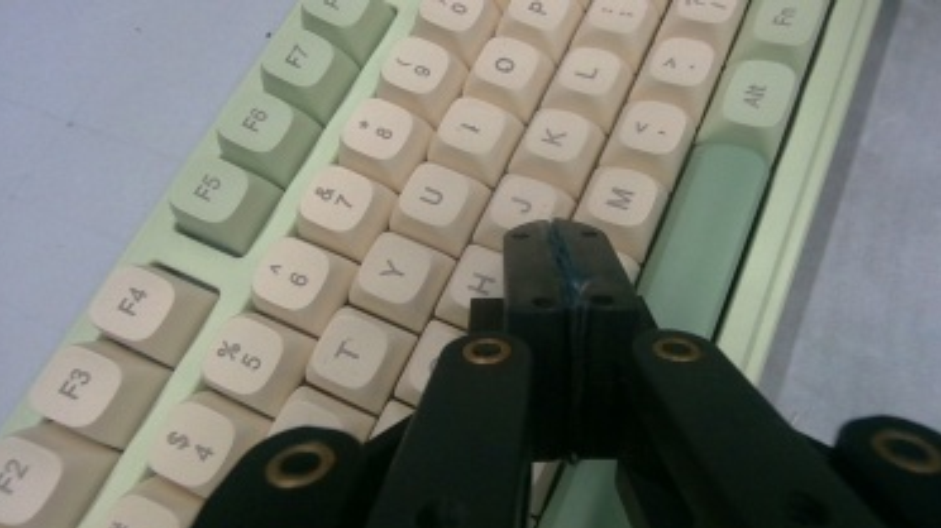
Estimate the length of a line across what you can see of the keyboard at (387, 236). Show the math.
Physical span ≈ 18.5 cm
Edge pixels: (60, 345), (852, 82)
Span in pixels = sqrt((852 - 60)^2 + (345 - 82)^2) = 835 px
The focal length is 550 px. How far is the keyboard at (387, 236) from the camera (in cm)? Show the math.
Depth = focal length * physical span / span in pixels = 550 * 18.5 / 835 = 12.2 cm
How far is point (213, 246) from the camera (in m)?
0.125
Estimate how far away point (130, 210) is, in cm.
16.9
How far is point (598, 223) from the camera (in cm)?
11.5
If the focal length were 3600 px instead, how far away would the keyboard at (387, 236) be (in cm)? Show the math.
Depth = focal length * physical span / span in pixels = 3600 * 18.5 / 835 = 79.8 cm
